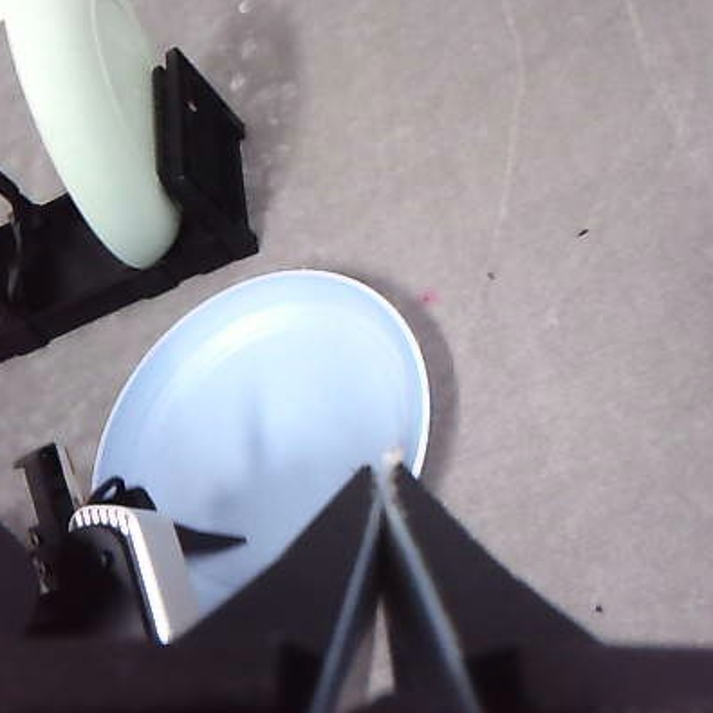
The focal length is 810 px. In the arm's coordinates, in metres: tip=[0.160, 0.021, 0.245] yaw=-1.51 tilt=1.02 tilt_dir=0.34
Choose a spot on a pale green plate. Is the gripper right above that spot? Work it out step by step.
Pale green plate: at (83, 87)
Going straight down, the gripper lands at: (622, 711)
Gap right in the image ≈ -0.189 m
Gap up in the image ≈ 0.261 m
Image right, in the arm's axes = (cos(yaw), sin(yaw)) = (cos(-1.51), sin(-1.51)) = (0.061, -0.998)
Image up, in the arm's axes = (-sin(yaw), cos(yaw)) = (0.998, 0.061)
Move = gap right · image right + gap up · image up = -0.189 · (0.061, -0.998) + 0.261 · (0.998, 0.061) = (0.249, 0.205) m
Goal = tip + move = (0.160, 0.021) + (0.249, 0.205) = (0.409, 0.226) m
Length of the move = √(0.249² + 0.205²) = 0.323 m
Lined up (within 0.02 m)? 0.323 ≥ 0.02, so no
